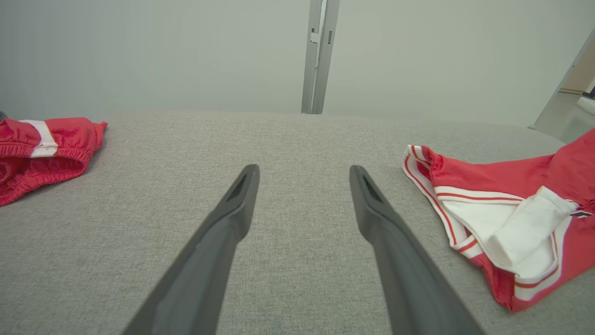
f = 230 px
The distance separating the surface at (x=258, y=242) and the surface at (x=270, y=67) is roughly 618 mm.
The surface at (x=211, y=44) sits 654 mm from the camera.
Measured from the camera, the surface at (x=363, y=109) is 816 mm away.
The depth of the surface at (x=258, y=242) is 210 mm.
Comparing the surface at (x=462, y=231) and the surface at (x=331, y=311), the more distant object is the surface at (x=462, y=231).
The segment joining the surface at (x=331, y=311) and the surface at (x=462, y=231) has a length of 163 mm.
